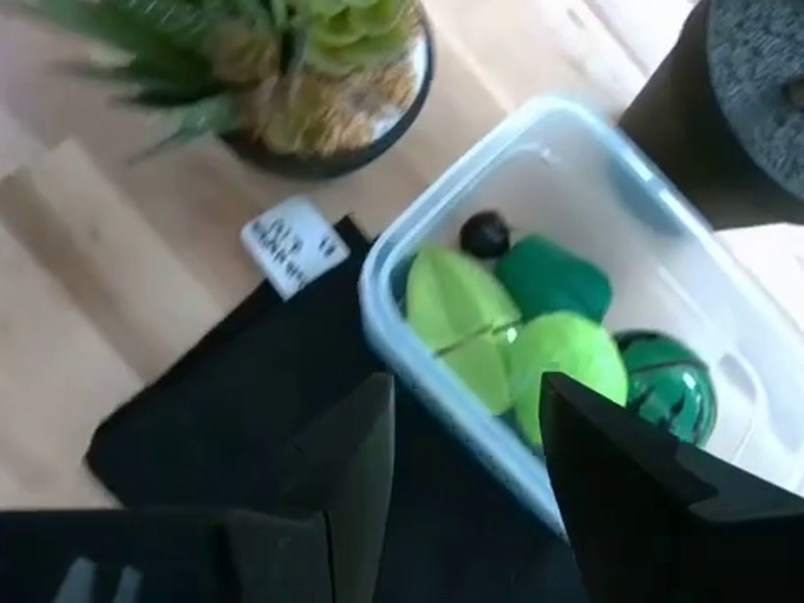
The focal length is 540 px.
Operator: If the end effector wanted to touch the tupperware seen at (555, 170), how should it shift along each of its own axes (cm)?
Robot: right: 4.5, up: 2.8, forward: 13.9
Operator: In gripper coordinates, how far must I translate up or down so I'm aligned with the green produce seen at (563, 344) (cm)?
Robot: down: 2.6
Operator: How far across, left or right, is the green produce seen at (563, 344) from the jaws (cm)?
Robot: right: 3.9
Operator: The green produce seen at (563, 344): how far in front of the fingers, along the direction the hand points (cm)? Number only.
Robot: 8.0
